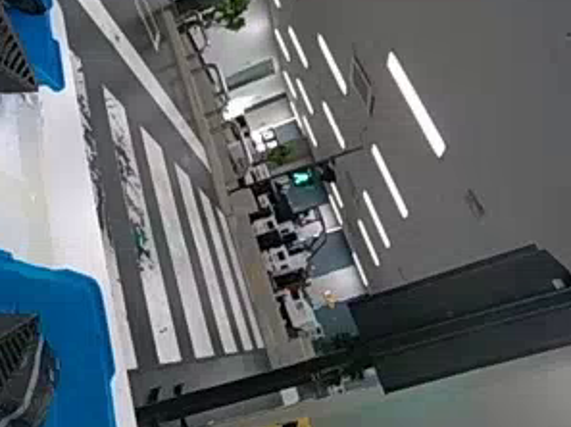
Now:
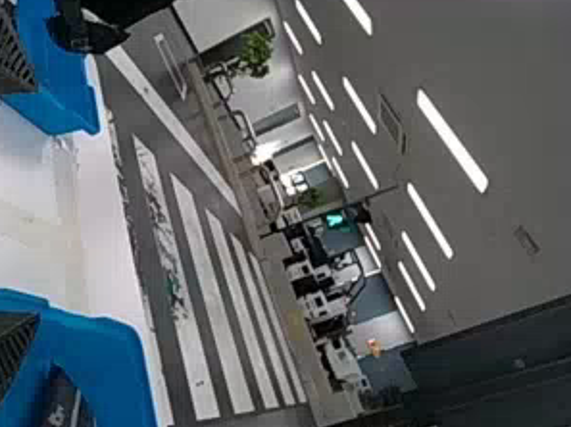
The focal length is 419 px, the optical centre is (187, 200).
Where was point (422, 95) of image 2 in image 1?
[392, 58]
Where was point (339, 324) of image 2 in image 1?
[299, 276]
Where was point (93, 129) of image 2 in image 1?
[58, 86]
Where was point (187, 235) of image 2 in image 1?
[155, 190]
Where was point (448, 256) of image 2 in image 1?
[404, 216]
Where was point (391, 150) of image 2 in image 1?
[359, 112]
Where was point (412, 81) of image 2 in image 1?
[384, 45]
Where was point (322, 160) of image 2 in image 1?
[292, 118]
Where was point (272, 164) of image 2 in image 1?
[243, 120]
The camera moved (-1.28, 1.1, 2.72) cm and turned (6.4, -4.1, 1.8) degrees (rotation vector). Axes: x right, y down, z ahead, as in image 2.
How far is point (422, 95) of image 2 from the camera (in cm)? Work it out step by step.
Same point in image 1: (392, 58)
Lens distortion: small
Without the rotation = (392, 58) rotated by (-6.4, 4.1, -1.8) degrees = (419, 97)
Shift in x = 419 - 422 = -3 px, too small to triangulate
Estimated depth: about 446.1 cm
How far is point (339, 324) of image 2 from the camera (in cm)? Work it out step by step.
Same point in image 1: (299, 276)
Lens distortion: small
Without the rotation = (299, 276) rotated by (-6.4, 4.1, -1.8) degrees = (339, 324)
Shift in x = 339 - 339 = 0 px, too small to triangulate
Estimated depth: about 963.1 cm
